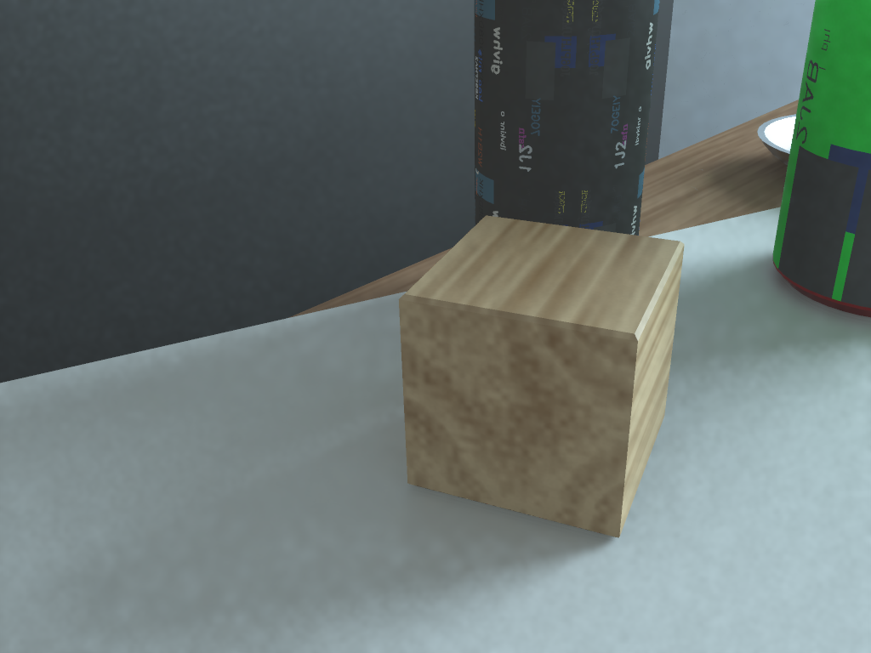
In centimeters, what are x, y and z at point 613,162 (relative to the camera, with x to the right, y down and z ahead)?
(5.0, -4.6, 25.2)

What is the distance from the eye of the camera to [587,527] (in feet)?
0.62

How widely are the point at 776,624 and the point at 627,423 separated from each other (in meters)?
0.05

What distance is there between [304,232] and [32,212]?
215mm

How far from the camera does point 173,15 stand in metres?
0.57

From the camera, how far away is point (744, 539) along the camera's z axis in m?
0.19

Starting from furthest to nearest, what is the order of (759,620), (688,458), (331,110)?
(331,110)
(688,458)
(759,620)

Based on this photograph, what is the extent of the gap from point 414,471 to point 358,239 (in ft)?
1.85

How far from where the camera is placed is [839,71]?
251 mm

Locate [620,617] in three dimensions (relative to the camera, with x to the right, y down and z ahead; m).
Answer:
(0.035, 0.055, 0.169)

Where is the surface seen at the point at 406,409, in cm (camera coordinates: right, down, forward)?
(-0.6, 1.8, 19.6)

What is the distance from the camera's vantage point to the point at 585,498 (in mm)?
187

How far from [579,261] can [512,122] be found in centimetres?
7.0

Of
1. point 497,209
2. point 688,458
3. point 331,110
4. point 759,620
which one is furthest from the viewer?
point 331,110

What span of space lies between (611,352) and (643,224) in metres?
0.19

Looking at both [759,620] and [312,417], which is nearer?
[759,620]

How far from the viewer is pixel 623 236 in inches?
8.15

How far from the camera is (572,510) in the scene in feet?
0.62

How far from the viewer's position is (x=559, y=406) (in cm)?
17.9

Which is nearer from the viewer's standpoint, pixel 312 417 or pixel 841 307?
pixel 312 417

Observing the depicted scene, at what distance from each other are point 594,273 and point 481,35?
0.09 metres

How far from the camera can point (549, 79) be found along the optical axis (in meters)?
0.24
